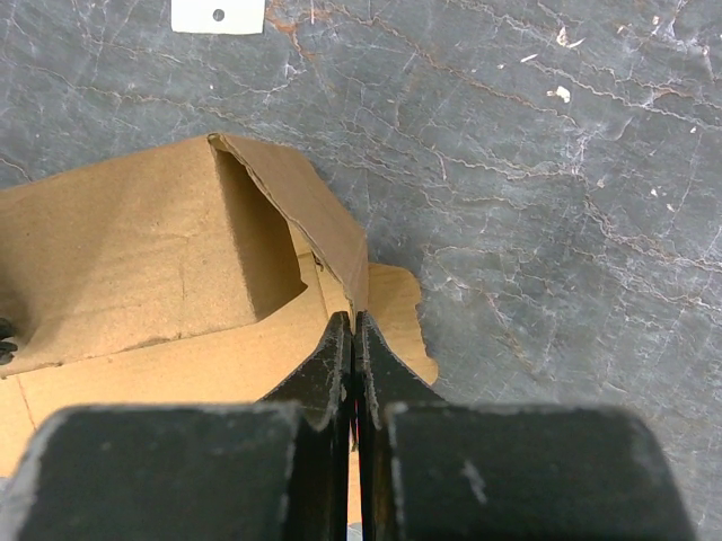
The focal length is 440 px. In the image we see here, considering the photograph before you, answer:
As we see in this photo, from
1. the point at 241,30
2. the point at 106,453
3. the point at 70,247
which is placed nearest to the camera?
the point at 106,453

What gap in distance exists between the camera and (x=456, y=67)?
0.206 m

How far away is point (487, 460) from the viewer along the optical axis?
0.103ft

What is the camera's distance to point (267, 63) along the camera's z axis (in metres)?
0.210

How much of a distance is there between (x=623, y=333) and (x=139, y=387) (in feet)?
0.808

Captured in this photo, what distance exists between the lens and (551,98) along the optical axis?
0.206 metres

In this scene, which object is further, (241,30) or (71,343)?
(241,30)

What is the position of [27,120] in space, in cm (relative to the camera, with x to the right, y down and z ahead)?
(-16.6, -7.6, 21.8)

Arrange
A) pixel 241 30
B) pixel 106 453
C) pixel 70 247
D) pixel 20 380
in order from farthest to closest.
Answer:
pixel 20 380, pixel 241 30, pixel 70 247, pixel 106 453

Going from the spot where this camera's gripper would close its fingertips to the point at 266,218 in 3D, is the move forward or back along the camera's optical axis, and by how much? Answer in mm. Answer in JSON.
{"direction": "back", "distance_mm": 19}

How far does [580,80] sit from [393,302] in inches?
5.39

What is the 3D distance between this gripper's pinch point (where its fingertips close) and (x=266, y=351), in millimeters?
86

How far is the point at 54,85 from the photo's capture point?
216mm

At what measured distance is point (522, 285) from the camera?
0.710 ft

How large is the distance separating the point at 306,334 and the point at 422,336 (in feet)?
0.190

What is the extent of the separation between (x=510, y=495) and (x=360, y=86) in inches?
8.16

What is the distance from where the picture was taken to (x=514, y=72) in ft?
0.674

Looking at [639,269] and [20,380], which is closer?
[639,269]

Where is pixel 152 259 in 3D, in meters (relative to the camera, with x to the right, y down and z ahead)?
(-0.054, -0.003, 0.114)

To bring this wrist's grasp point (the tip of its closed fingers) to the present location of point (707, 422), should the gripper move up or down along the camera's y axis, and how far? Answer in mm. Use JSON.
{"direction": "down", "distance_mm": 58}

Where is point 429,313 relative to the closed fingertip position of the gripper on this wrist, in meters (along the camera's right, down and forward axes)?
(0.037, 0.003, 0.071)

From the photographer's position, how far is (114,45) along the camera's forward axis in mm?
212

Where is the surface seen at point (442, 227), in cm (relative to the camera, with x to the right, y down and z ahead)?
(4.1, -2.1, 21.5)

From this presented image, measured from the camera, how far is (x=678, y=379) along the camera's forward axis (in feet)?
0.715

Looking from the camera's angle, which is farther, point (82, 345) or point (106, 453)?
point (82, 345)

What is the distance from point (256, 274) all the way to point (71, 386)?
0.581 feet

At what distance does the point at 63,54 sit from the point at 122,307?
0.564 feet
